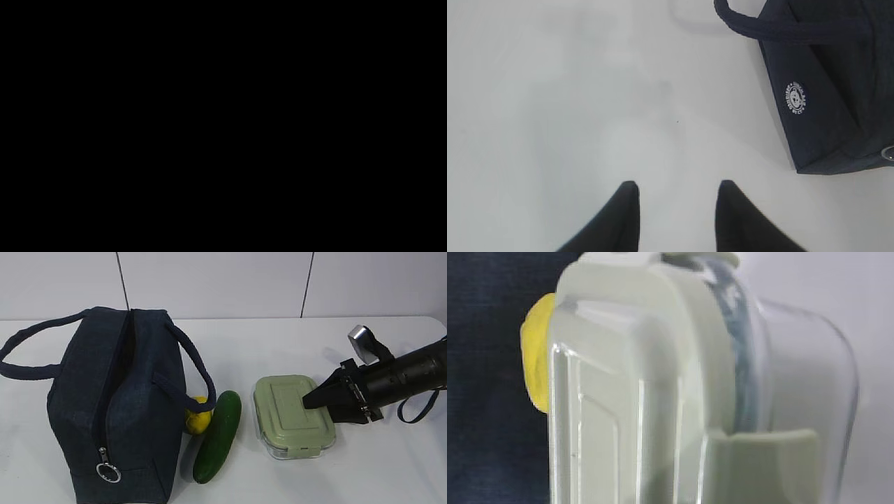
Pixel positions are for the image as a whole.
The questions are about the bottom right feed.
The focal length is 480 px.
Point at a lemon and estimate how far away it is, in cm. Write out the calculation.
Pixel: (537, 353)
Opposite edges: (532, 404), (537, 299)
Span in the image = √((537 - 532)² + (404 - 299)²) = 105 px
True span ≈ 5.6 cm
Depth = focal length · true span / span in the image = 480 · 5.6 / 105 = 25.6 cm
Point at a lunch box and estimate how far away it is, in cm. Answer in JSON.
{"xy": [680, 426], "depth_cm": 9.4}
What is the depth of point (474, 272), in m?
0.26
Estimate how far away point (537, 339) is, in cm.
25.1
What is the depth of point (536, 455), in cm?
30.7
